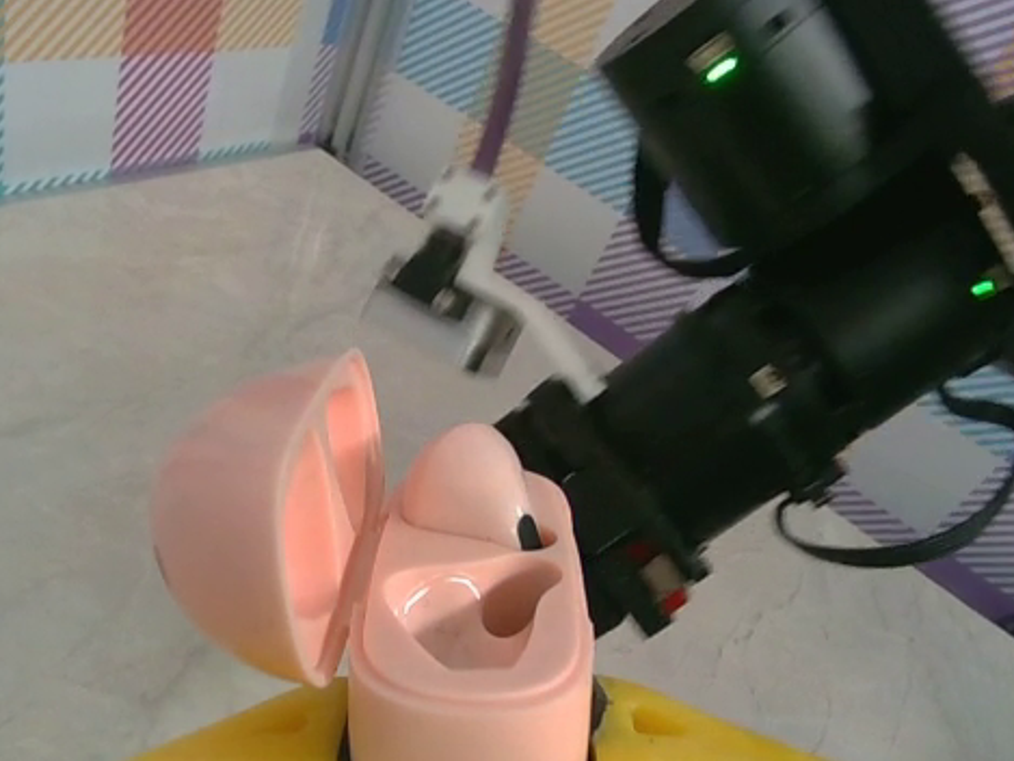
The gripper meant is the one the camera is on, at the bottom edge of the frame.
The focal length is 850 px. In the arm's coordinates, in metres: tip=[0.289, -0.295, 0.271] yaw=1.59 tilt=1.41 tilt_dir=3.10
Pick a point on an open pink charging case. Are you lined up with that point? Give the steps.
Open pink charging case: at (465, 733)
Going straight down, the gripper lands at: (470, 730)
Error right in the picture: about -0.008 m
Error up in the picture: about -0.017 m
Picture right, in the arm's axes = (cos(yaw), sin(yaw)) = (cos(1.59), sin(1.59)) = (-0.019, 1.000)
Picture up, in the arm's axes = (-sin(yaw), cos(yaw)) = (-1.000, -0.019)
Move = error right * picture right + error up * picture up = -0.008 * (-0.019, 1.000) + (-0.017) * (-1.000, -0.019) = (0.017, -0.008) m
New position = tip + move = (0.289, -0.295) + (0.017, -0.008) = (0.306, -0.303) m
Length of the move = sqrt(0.017^2 + (-0.008)^2) = 0.019 m
Lined up (within 0.02 m)? 0.019 < 0.02, so yes
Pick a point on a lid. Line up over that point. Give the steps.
Lid: at (262, 513)
Going straight down, the gripper lands at: (470, 730)
Error right in the picture: about -0.028 m
Error up in the picture: about -0.004 m
Picture right, in the arm's axes = (cos(yaw), sin(yaw)) = (cos(1.59), sin(1.59)) = (-0.019, 1.000)
Picture up, in the arm's axes = (-sin(yaw), cos(yaw)) = (-1.000, -0.019)
Move = error right * picture right + error up * picture up = -0.028 * (-0.019, 1.000) + (-0.004) * (-1.000, -0.019) = (0.005, -0.028) m
New position = tip + move = (0.289, -0.295) + (0.005, -0.028) = (0.294, -0.323) m
Length of the move = sqrt(0.005^2 + (-0.028)^2) = 0.028 m
Lined up to begin with (within 0.02 m)? 0.028 >= 0.02, so no
